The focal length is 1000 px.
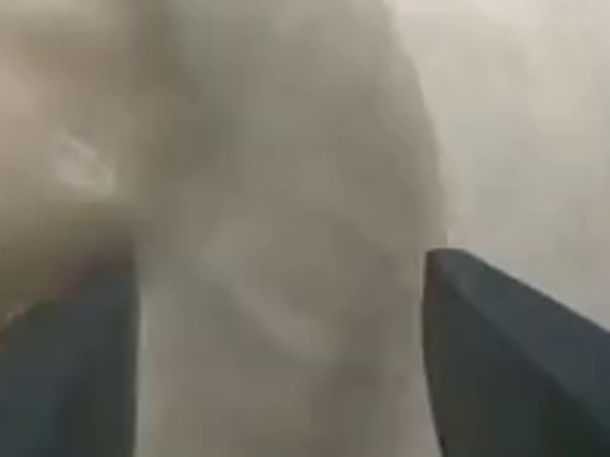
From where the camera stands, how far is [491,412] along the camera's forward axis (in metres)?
0.09

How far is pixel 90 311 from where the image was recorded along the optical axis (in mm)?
86

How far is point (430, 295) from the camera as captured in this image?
105 mm

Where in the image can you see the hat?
[234,87]

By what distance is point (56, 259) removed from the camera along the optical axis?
0.14 metres

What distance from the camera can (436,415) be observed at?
104 millimetres

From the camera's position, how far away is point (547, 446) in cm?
8.1
